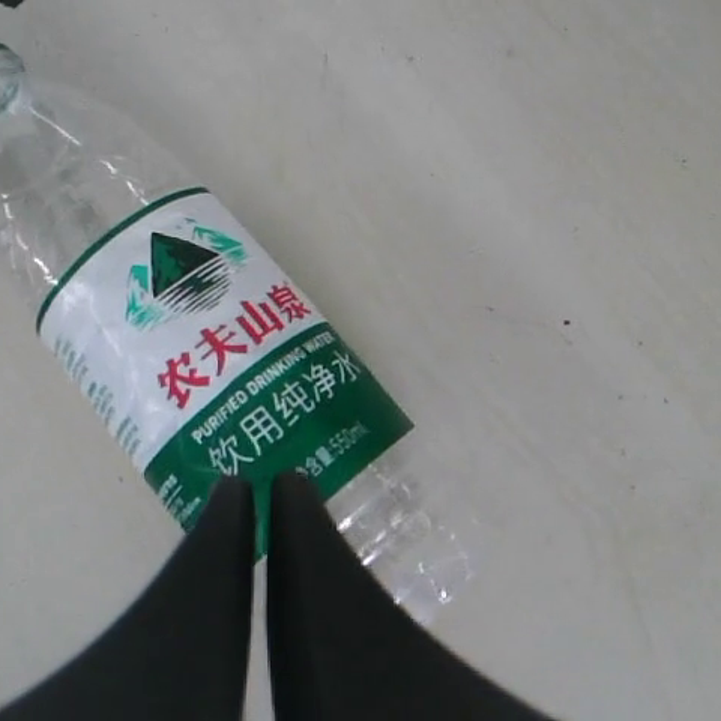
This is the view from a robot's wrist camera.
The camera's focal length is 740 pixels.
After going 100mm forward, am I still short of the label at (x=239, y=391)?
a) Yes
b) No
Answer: b
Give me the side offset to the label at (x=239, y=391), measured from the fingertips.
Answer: Left: 5mm.
